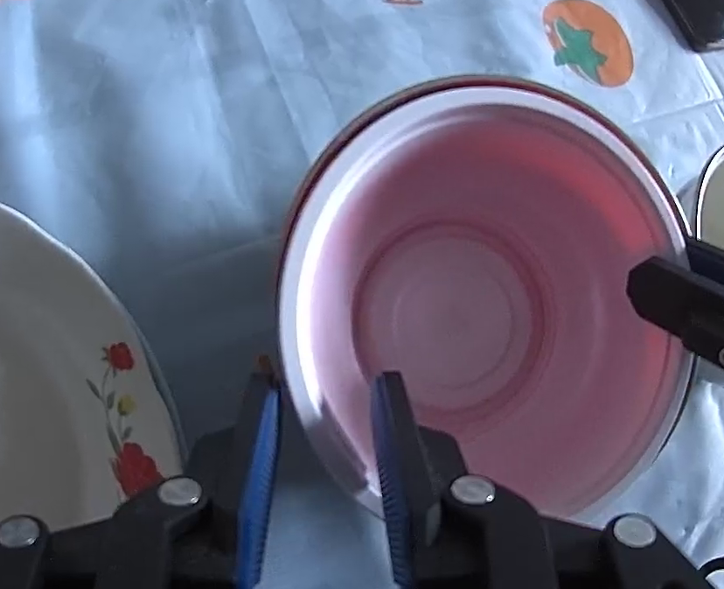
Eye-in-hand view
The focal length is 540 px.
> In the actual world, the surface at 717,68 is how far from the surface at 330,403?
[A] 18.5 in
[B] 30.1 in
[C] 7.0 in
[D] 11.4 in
D
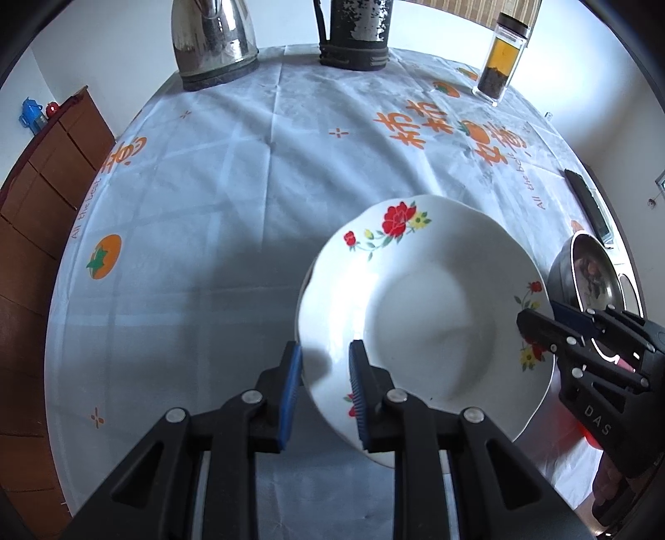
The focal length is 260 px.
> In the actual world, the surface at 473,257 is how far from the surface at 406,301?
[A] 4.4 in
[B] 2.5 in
B
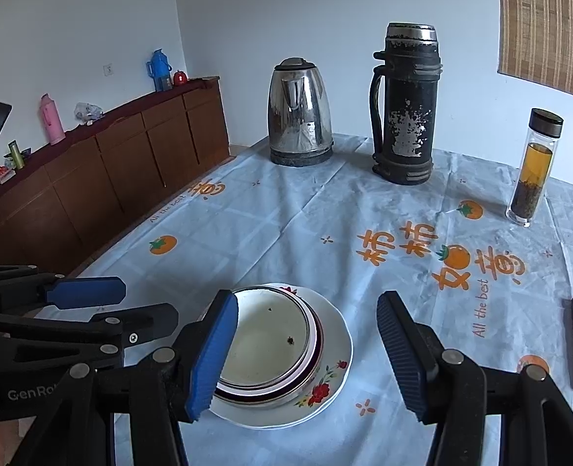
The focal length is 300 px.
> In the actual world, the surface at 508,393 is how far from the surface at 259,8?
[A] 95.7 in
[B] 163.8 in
A
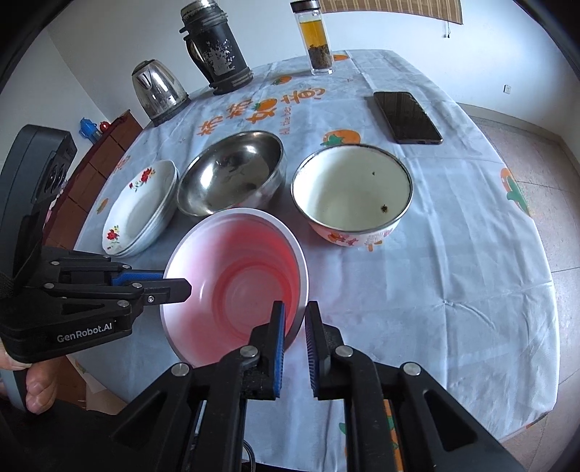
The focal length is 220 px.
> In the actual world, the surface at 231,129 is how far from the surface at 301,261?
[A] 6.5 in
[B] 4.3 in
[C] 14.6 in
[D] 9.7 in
C
